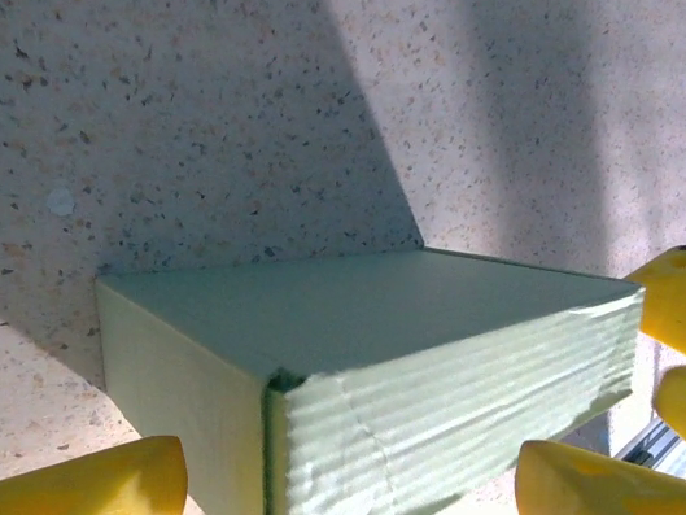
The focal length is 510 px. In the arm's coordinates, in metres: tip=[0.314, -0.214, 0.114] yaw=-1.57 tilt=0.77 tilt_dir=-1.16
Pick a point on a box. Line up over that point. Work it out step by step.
Box: at (370, 385)
Where the gripper would land: (349, 466)
Error right in the image ≈ 0.005 m
Error up in the image ≈ 0.014 m
Image right, in the arm's axes = (cos(yaw), sin(yaw)) = (cos(-1.57), sin(-1.57)) = (0.001, -1.000)
Image up, in the arm's axes = (-sin(yaw), cos(yaw)) = (1.000, 0.001)
Move = error right * image right + error up * image up = 0.005 * (0.001, -1.000) + 0.014 * (1.000, 0.001) = (0.014, -0.005) m
Goal = tip + move = (0.314, -0.214) + (0.014, -0.005) = (0.328, -0.219) m
Distance to move = sqrt(0.014^2 + (-0.005)^2) = 0.015 m
Lined up before the move (within 0.02 m)? 0.015 < 0.02, so yes
